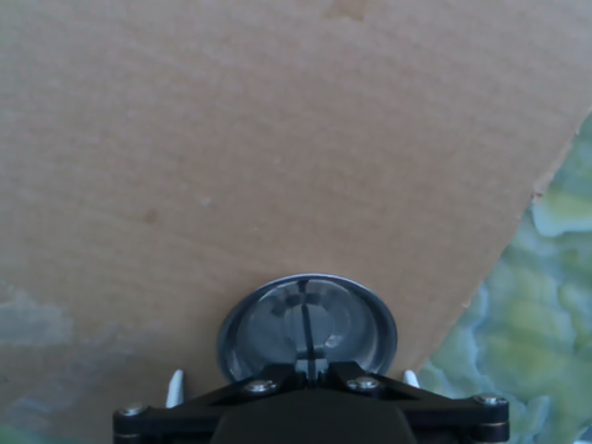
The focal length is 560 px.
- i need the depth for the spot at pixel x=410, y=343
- 25.9 cm
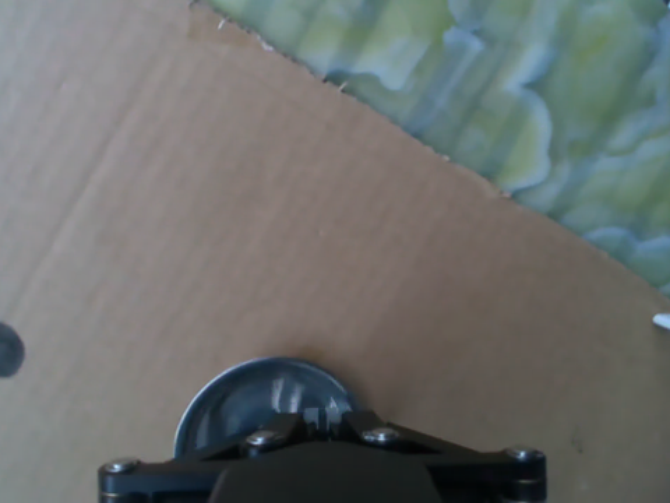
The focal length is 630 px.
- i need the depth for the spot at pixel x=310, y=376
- 25.1 cm
